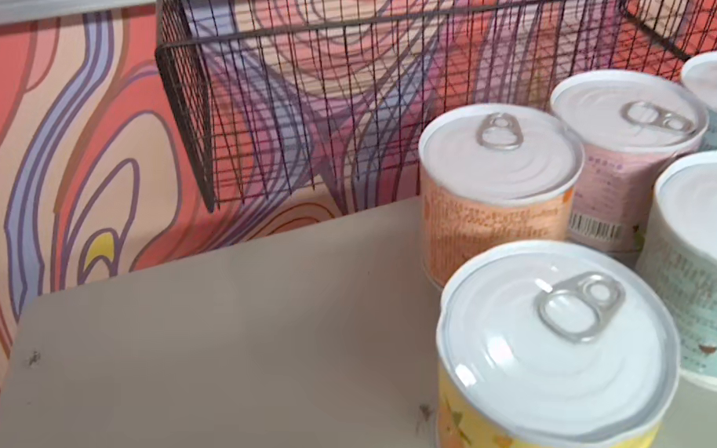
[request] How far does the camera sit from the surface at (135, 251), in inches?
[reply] Maybe 20.7 in.
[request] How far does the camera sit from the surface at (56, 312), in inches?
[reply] Maybe 11.0 in.
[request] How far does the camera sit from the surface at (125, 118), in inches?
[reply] Maybe 17.9 in.
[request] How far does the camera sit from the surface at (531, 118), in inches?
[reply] Maybe 10.0 in.
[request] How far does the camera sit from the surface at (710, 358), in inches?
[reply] Maybe 7.7 in.
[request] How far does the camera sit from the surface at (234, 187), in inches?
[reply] Maybe 20.2 in.
